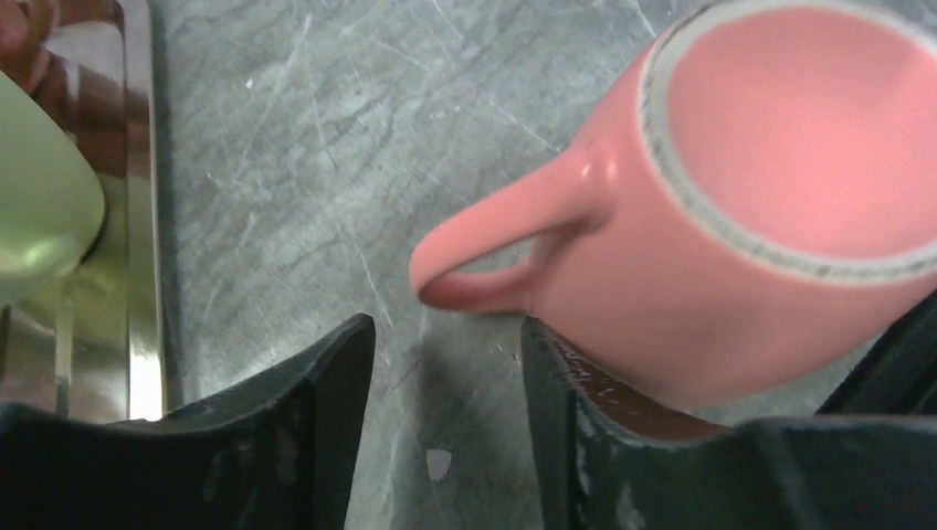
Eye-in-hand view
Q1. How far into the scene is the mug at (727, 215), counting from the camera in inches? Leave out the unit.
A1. 3.0

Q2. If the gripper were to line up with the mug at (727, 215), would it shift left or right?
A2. right

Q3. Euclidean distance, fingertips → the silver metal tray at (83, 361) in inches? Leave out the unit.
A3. 5.4

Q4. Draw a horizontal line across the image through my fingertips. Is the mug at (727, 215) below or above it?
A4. above

